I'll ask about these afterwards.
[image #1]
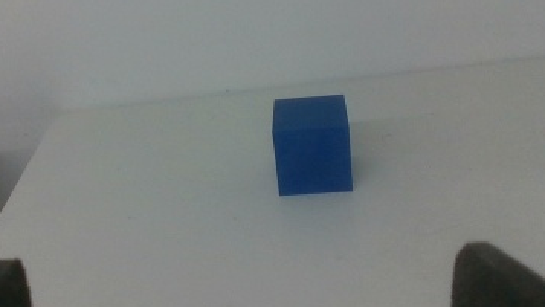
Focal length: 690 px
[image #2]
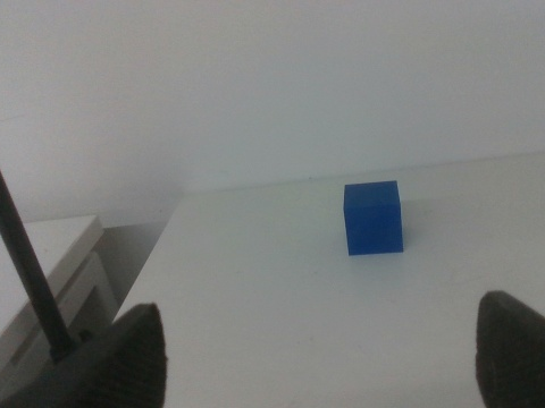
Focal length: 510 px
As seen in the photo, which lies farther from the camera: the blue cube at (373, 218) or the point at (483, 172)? The more distant is the point at (483, 172).
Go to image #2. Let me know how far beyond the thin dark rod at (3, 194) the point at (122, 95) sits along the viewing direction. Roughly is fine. Close to 20 centimeters.
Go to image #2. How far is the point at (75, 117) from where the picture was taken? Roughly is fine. Roughly 66 centimeters.
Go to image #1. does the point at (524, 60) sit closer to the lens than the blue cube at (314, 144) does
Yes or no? no
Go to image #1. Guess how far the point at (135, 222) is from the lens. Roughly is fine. Close to 48 centimeters.
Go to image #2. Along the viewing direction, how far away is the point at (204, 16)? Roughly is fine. Approximately 59 centimeters.
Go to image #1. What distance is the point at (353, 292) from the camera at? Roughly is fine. Estimated at 39 centimeters.
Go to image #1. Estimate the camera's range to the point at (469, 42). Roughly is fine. About 64 centimeters.
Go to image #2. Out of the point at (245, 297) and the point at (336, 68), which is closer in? The point at (245, 297) is closer.
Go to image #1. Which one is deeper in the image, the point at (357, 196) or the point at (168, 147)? That would be the point at (168, 147).
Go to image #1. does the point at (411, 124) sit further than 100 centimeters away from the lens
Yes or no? no
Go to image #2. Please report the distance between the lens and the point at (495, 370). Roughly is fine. Roughly 10 centimeters from the viewpoint.
